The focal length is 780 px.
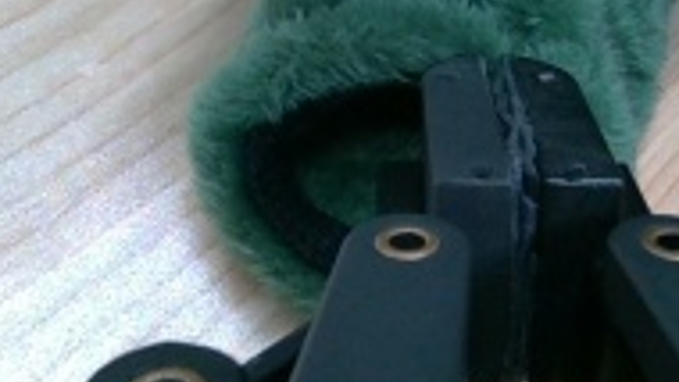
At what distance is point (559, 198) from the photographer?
0.074 m

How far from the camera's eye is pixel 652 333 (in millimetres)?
62

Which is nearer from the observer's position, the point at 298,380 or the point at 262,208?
the point at 298,380

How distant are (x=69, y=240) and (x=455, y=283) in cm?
5.9

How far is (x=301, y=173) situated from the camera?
0.098 m

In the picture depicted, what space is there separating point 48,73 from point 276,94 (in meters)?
0.039

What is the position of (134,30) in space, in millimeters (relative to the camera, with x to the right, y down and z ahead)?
(-31, -25, 119)

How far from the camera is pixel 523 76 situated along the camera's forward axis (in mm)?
89

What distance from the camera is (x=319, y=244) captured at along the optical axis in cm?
9.4

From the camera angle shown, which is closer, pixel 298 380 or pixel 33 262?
pixel 298 380

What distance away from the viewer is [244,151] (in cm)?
9.5

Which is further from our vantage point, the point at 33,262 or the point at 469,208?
the point at 33,262

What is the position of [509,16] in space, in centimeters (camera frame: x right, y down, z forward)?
(2.2, -2.2, 9.6)

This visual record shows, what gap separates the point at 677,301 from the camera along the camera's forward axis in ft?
0.205

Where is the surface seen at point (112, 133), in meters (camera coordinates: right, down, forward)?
(-0.031, -0.008, 0.112)

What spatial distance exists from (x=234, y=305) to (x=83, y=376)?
19mm

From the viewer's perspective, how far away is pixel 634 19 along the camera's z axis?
0.331ft

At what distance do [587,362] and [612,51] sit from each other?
43 millimetres

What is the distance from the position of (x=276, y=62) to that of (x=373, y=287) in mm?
38

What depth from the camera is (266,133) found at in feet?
0.315
